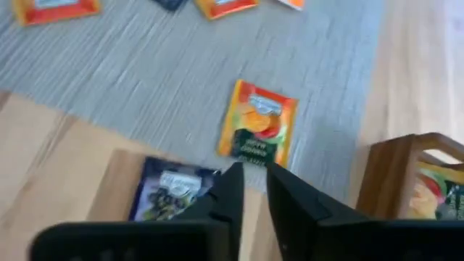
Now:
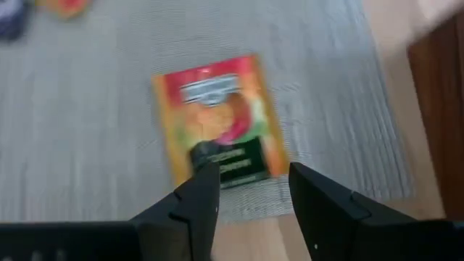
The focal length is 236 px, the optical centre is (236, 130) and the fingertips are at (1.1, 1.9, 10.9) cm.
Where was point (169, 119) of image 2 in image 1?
[234, 106]
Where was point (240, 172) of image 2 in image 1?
[258, 157]
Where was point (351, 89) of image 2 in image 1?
[335, 149]
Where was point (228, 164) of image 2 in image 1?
[254, 149]
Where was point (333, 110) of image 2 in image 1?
[319, 154]
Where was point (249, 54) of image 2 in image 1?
[293, 99]
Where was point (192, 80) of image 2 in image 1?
[257, 94]
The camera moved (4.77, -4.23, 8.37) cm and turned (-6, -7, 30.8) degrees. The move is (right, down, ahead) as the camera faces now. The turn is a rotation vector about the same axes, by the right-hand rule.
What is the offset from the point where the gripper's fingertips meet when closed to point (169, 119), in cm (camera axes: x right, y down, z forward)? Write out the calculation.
In image 1: (234, 106)
Lens distortion: small
Without the rotation = (234, 106) rotated by (6, 7, -30.8) degrees = (243, 79)
Shift in x = 243 - 169 = 74 px
Pixels from centre = 243 - 236 = 7 px
Depth = (focal length · move right - pixels from centre · move ahead) / shift = (236 · 4.77 - 7 · 8.37) / 74 = (1125.72 - 58.59) / 74 = 1067.13 / 74 = 14.4 cm
Right of the camera = (x - centre x) · depth / focal length = (169 - 236) · 14.4 / 236 = -4.1 cm
Down from the camera = (y - centre y) · depth / focal length = (119 - 130) · 14.4 / 236 = -0.7 cm
From the fingertips = (right, down, depth) - fingertips = (-4.1, -0.7, 14.4) - (1.1, 1.9, 10.9) = (-5.2, -2.6, 3.5) cm
Between the fingers? no
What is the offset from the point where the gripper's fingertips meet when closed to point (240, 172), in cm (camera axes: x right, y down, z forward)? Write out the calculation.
In image 1: (258, 157)
Lens distortion: small
Without the rotation = (258, 157) rotated by (6, 7, -30.8) degrees = (291, 111)
Shift in y = 111 - 172 = -61 px
Pixels from centre = 111 - 130 = -19 px
Depth = (focal length · move down - pixels from centre · move ahead) / shift = (236 · (-4.23) - (-19) · 8.37) / (-61) = (-998.28 - (-159.03)) / (-61) = -839.25 / (-61) = 13.8 cm
Right of the camera = (x - centre x) · depth / focal length = (240 - 236) · 13.8 / 236 = 0.2 cm
Down from the camera = (y - centre y) · depth / focal length = (172 - 130) · 13.8 / 236 = 2.5 cm
From the fingertips = (right, down, depth) - fingertips = (0.2, 2.5, 13.8) - (1.1, 1.9, 10.9) = (-0.9, 0.6, 2.9) cm
Between the fingers? no
